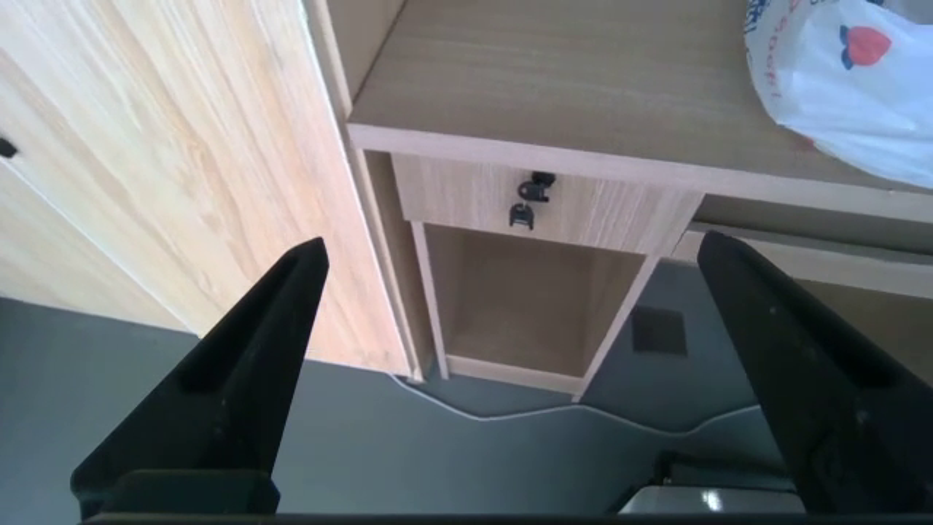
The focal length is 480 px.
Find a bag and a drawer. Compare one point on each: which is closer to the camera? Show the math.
Bag: at (837, 51), depth ≈ 31.8 cm
Drawer: at (601, 213), depth ≈ 48.3 cm
Comparison: 31.8 < 48.3
Closer to the camera: bag
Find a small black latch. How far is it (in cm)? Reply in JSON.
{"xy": [519, 213], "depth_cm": 47.0}
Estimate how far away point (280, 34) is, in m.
0.37
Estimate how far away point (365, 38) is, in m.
0.45
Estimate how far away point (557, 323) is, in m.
0.97
